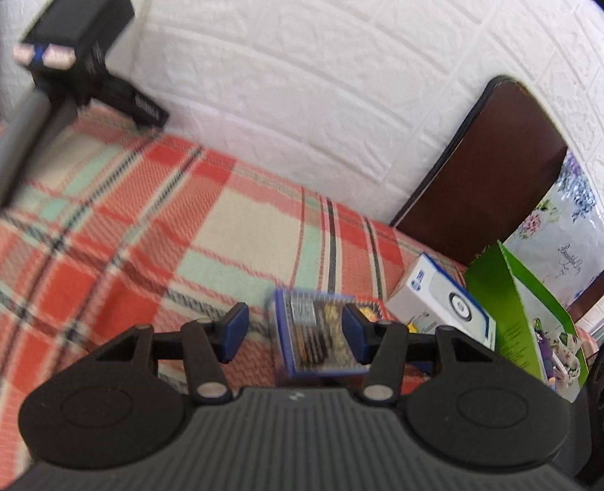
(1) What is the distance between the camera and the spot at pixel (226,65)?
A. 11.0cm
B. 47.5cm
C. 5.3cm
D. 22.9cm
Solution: D.
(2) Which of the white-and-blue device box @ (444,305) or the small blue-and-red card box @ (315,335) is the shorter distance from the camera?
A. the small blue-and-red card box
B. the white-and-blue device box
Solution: A.
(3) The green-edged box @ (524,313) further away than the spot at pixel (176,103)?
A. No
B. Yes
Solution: A.
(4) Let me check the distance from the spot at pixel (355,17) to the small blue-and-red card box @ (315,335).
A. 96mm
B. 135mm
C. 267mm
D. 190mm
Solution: C.
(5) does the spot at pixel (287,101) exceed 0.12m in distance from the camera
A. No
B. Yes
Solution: B.
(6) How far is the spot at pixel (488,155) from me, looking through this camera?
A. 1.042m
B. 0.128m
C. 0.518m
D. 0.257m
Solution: D.
